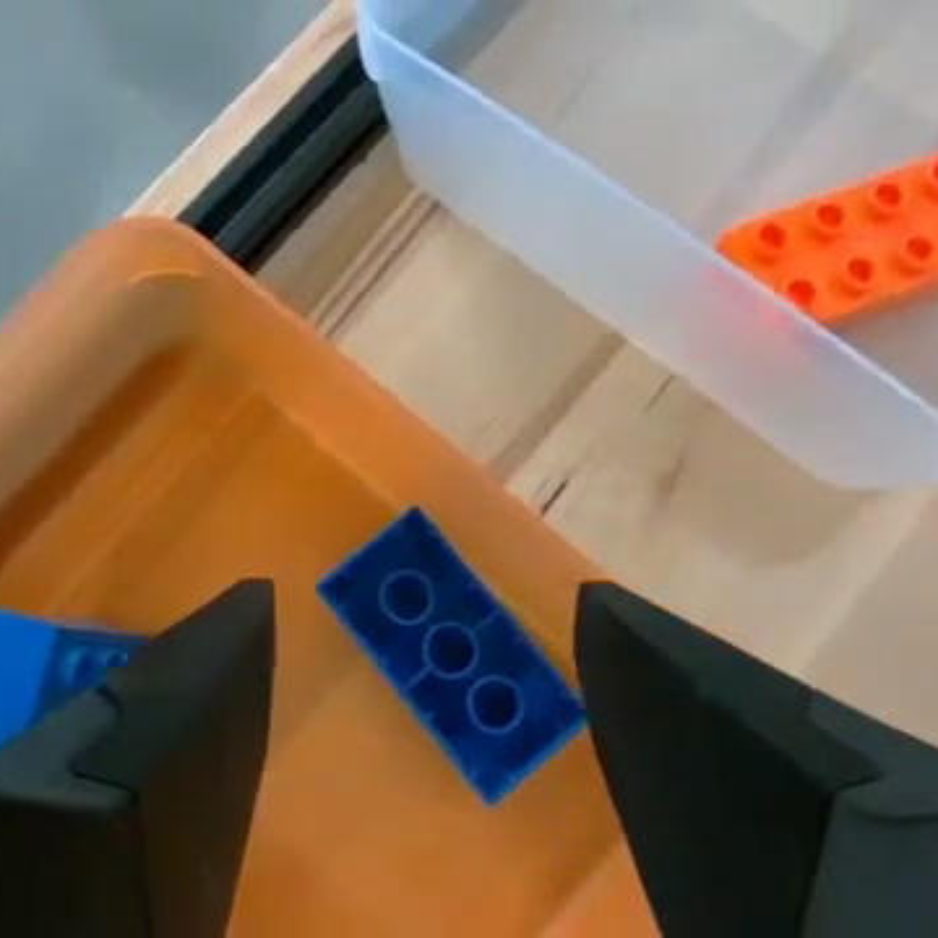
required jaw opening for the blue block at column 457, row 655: 3.1 centimetres
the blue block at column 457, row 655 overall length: 6.4 centimetres
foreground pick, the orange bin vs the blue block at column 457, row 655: the blue block
